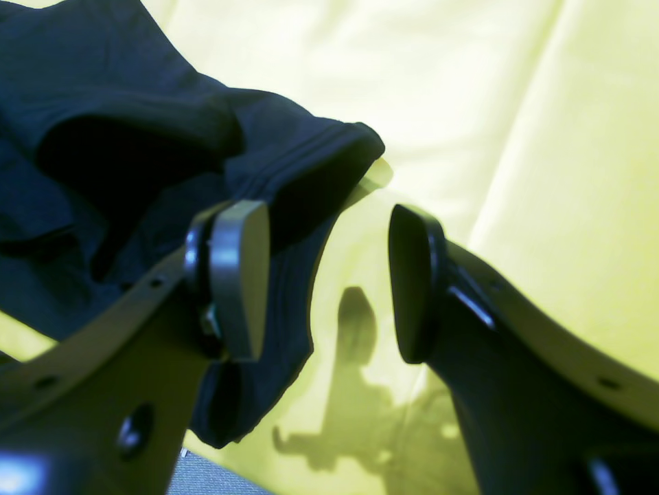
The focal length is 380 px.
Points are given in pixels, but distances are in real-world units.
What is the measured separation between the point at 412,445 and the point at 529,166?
19.2 centimetres

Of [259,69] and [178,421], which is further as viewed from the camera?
[259,69]

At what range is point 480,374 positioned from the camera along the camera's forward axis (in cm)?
7.6

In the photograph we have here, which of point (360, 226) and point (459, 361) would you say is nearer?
point (459, 361)

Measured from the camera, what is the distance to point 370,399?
0.24m

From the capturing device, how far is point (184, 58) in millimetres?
265

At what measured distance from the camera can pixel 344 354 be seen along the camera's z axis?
243 mm

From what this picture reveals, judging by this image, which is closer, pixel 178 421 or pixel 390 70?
pixel 178 421

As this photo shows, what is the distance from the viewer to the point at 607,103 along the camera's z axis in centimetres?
24.1

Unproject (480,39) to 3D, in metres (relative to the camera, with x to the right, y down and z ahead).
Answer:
(0.100, -0.137, 0.250)

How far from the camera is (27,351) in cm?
26.3

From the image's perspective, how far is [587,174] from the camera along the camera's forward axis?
0.783 feet

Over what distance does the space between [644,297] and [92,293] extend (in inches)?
14.04

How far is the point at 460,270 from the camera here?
3.38 inches

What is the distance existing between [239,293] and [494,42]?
0.831 ft

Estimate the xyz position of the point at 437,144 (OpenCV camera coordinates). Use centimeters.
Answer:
(7.1, -6.7, 24.7)

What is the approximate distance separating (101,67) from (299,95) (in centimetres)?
13.5

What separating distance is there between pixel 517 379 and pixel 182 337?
6.7 centimetres

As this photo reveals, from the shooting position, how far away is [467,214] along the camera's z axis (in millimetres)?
243

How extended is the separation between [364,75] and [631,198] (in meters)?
0.19

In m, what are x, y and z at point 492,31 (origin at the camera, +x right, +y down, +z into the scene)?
(0.108, -0.143, 0.249)
